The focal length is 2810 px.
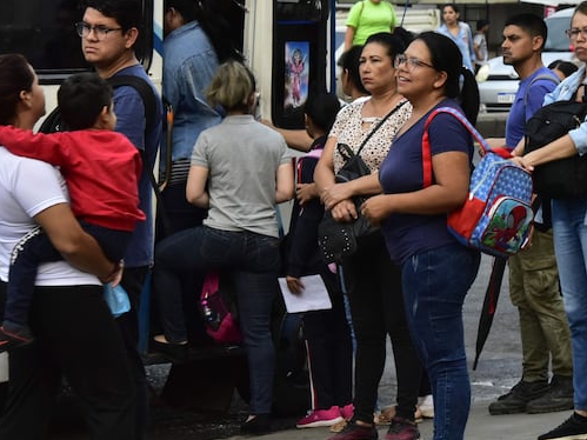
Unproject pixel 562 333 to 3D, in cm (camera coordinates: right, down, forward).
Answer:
(133, 56, 1383)

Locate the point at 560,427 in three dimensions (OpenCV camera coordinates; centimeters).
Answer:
(117, 91, 1232)

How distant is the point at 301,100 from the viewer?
14492mm

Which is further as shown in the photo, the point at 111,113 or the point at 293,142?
the point at 293,142

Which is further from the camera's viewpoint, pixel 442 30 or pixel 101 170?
pixel 442 30

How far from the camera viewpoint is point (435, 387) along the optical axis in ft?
34.8

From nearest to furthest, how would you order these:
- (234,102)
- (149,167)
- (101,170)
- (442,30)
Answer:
1. (101,170)
2. (149,167)
3. (234,102)
4. (442,30)

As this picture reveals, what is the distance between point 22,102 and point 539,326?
5436 millimetres

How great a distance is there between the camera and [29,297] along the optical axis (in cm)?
894

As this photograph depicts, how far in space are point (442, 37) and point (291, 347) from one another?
376cm

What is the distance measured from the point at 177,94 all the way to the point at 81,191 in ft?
15.3

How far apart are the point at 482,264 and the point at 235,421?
287 inches

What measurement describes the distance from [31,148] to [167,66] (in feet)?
16.1

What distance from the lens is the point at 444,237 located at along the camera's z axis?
10.5 m

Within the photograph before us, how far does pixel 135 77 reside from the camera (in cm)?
1038

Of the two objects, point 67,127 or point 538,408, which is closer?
point 67,127

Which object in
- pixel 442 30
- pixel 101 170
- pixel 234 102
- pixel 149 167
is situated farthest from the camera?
pixel 442 30

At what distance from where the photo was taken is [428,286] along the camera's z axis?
10.4 metres

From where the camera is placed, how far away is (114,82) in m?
10.3

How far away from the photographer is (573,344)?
12322mm

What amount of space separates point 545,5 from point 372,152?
66017 mm

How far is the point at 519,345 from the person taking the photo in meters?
17.5

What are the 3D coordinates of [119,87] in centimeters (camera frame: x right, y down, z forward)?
(-64, -48, 1028)
